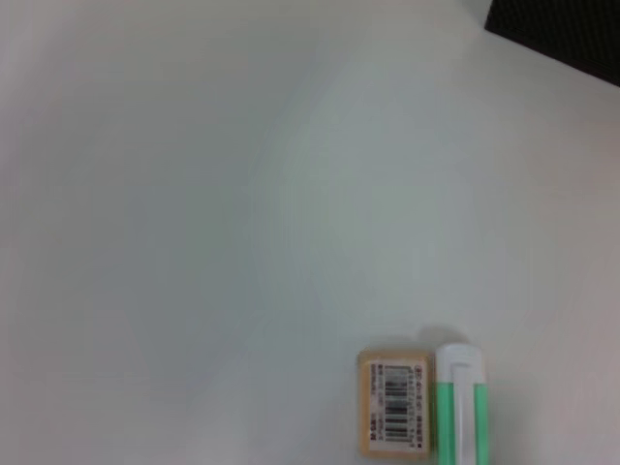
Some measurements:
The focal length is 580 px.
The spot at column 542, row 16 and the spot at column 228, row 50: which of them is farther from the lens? That would be the spot at column 228, row 50.
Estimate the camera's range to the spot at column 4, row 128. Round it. That's 24 centimeters.
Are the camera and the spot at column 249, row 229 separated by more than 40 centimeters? No.
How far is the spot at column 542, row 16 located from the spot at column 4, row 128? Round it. I'd say 20 centimeters.
